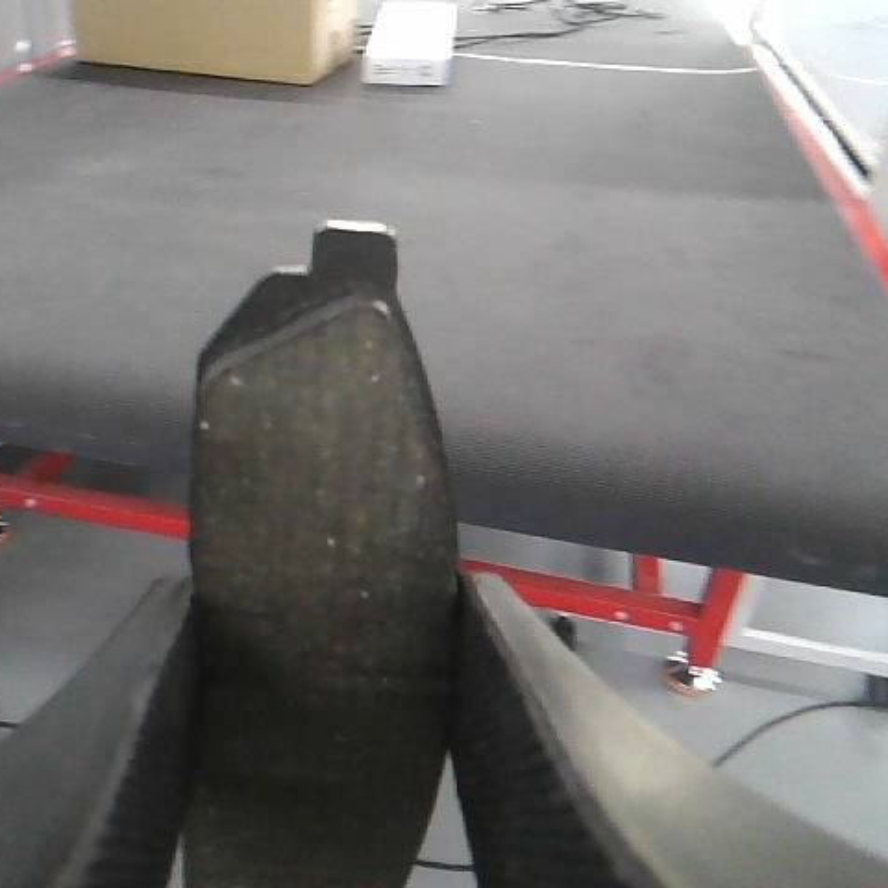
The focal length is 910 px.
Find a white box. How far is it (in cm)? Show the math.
Location: (411, 45)
Edge pixels: (369, 42), (452, 42)
Span in pixels = 452 - 369 = 83 px
Actual span ≈ 14.6 cm
Distance = focal length * actual span / span in pixels = 910 * 14.6 / 83 = 160.1 cm
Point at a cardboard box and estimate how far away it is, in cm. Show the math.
Location: (287, 41)
Edge pixels: (78, 42), (352, 42)
Span in pixels = 352 - 78 = 274 px
Actual span ≈ 48.2 cm
Distance = focal length * actual span / span in pixels = 910 * 48.2 / 274 = 160.1 cm
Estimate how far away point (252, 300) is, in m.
0.117
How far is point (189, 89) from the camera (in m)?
1.494
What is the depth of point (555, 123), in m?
1.347
